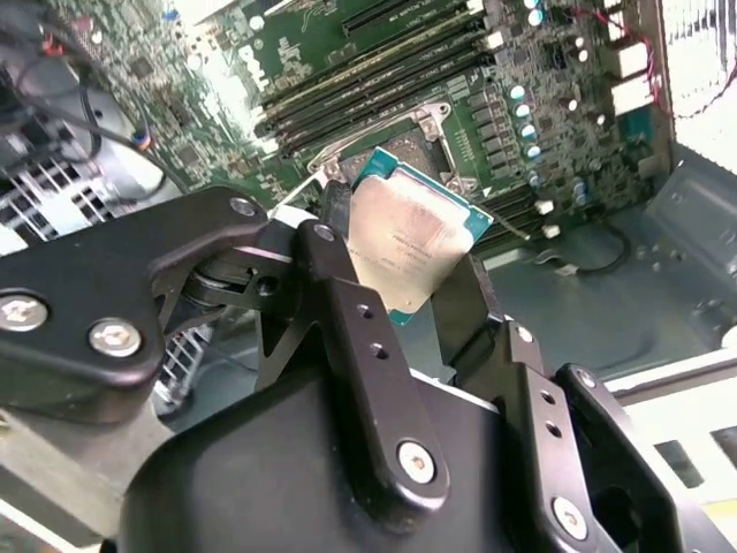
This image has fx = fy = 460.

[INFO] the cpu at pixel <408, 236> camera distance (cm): 14.6
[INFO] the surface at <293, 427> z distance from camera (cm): 6.5
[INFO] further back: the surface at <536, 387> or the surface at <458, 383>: surface at <458, 383>
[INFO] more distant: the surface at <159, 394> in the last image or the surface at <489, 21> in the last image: surface at <159, 394> in the last image
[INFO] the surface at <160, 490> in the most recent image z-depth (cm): 5.1
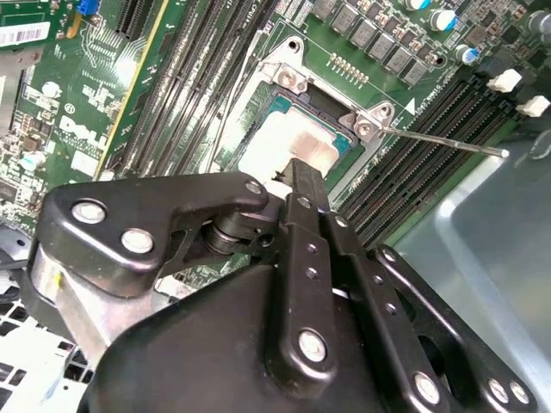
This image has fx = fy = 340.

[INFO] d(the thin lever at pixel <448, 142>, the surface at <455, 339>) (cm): 7.2
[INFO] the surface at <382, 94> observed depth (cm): 16.8
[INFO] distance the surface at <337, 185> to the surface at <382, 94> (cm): 5.4
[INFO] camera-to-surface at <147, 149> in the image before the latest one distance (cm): 30.8
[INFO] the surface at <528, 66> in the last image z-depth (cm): 16.0
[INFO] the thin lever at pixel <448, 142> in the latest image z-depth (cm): 12.9
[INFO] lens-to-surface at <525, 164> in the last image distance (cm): 16.7
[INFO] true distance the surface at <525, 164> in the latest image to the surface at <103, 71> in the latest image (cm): 21.3
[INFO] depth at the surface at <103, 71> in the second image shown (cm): 16.7
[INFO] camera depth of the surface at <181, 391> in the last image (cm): 5.1
